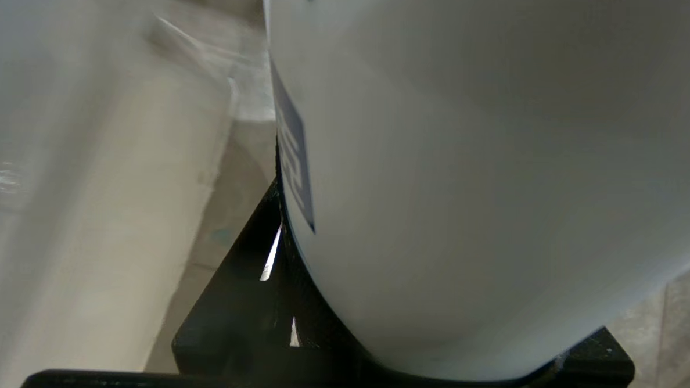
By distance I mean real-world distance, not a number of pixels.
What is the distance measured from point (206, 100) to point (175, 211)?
141 mm

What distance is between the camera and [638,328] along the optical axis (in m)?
0.454

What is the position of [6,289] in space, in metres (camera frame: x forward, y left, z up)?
(0.366, 0.332, -0.094)

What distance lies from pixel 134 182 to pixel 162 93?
112mm

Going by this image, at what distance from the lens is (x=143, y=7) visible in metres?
0.460

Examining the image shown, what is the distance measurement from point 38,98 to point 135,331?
26.7cm

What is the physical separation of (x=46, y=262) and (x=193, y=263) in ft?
0.459

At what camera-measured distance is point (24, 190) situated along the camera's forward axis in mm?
380

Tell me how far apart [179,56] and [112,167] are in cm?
15.7

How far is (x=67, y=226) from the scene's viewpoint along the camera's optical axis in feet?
1.277

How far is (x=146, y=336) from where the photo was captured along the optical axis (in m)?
0.396

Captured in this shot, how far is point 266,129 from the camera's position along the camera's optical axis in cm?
48.5

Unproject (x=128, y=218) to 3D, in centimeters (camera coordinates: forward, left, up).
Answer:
(41.1, 23.9, -2.7)

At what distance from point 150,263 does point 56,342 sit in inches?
4.35

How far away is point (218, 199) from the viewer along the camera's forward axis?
45.0 cm

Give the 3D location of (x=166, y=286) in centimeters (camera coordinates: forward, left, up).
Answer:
(41.1, 19.7, -10.2)

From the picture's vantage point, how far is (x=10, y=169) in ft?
1.242

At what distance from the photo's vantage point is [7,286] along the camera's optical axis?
36.6 cm
